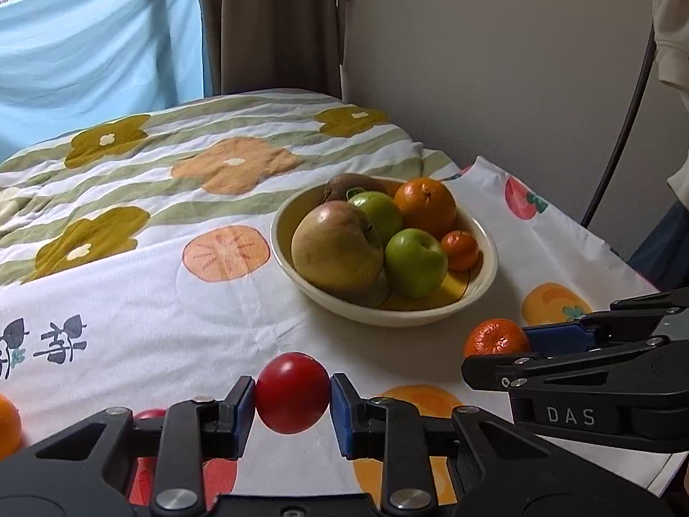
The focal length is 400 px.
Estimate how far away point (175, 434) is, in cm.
8.5
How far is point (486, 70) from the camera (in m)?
0.81
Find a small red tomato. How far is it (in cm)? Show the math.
Position in the image: (293, 388)
Edges: (267, 426), (315, 361)
Apparent size = √((315 - 267)² + (426 - 361)²) = 81 px
Physical size ≈ 3.1 cm
Depth = focal length × physical size / apparent size = 400 × 3.1 / 81 = 15.3 cm
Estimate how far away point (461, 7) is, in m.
0.77
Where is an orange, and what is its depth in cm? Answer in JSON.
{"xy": [425, 201], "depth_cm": 33.7}
